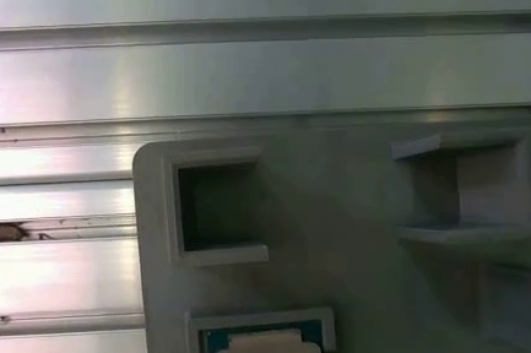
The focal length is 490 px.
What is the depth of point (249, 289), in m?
0.200
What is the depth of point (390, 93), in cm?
20.6
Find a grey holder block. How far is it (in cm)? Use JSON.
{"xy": [475, 178], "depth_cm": 18.9}
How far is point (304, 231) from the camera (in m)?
0.201
